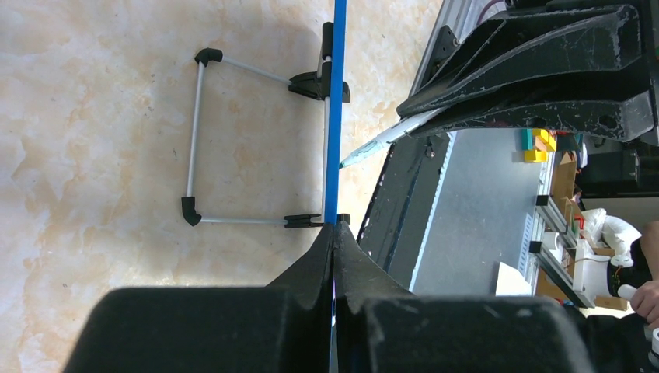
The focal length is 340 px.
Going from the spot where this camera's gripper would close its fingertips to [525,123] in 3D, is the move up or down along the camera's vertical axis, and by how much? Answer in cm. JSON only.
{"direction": "up", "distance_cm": 5.3}

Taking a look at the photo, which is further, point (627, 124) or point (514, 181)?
point (514, 181)

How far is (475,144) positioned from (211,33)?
0.503 m

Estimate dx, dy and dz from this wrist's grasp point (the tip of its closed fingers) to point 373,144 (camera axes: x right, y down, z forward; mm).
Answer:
(25, -47, 72)

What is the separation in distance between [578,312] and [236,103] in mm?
1109

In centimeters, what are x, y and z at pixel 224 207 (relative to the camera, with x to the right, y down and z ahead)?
(-10.2, 2.0, 31.0)

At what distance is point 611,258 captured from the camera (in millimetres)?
920

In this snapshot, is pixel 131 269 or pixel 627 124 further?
pixel 131 269

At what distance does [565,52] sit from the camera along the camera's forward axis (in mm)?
146

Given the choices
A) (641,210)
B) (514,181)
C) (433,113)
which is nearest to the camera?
(433,113)

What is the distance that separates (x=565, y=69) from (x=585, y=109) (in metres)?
0.021

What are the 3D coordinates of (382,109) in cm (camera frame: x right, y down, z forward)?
(6.6, -10.7, 46.6)

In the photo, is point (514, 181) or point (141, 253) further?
point (514, 181)

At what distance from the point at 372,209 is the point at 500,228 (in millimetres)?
383

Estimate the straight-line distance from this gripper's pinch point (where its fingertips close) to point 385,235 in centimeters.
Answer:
31.6

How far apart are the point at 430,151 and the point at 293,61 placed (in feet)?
0.879

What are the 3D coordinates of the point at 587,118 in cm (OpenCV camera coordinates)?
(11.9, -3.2, 15.7)

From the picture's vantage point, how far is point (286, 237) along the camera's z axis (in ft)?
1.154

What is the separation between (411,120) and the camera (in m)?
0.214

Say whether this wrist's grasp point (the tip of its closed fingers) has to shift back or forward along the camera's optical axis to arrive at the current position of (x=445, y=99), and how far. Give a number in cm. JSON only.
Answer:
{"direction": "forward", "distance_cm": 4.7}

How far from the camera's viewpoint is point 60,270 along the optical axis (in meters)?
0.230

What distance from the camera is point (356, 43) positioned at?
1.433 ft

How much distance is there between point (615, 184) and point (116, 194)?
4.607m

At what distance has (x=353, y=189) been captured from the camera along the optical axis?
0.420 meters

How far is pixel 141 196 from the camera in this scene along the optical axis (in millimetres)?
265

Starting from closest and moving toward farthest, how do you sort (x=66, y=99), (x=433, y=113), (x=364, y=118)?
1. (x=433, y=113)
2. (x=66, y=99)
3. (x=364, y=118)

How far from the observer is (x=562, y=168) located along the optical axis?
2972 millimetres
